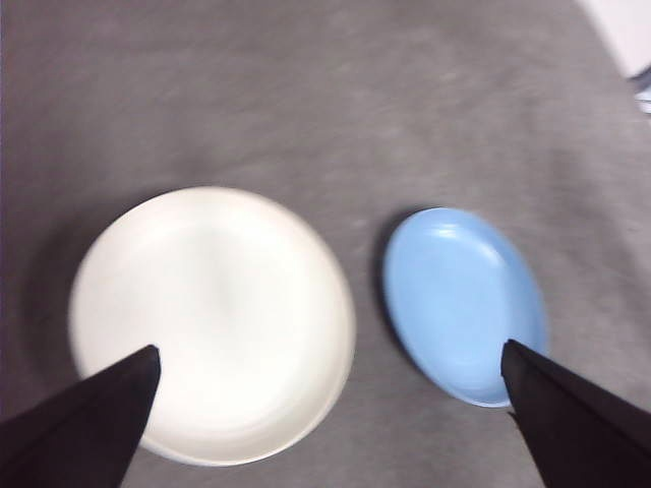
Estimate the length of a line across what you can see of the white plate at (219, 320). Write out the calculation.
Real span: about 20.6 cm
Opposite edges: (121, 217), (310, 431)
Span in the image = sqrt((310 - 121)^2 + (431 - 217)^2) = 286 px
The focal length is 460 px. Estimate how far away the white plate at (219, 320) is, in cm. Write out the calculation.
Distance from the camera = focal length * real span / span in the image = 460 * 20.6 / 286 = 33.1 cm
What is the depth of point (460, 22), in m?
0.72
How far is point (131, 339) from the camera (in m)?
0.33
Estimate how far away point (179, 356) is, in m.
0.34
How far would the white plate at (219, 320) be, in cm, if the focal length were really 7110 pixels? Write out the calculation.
Distance from the camera = focal length * real span / span in the image = 7110 * 20.6 / 286 = 512.1 cm
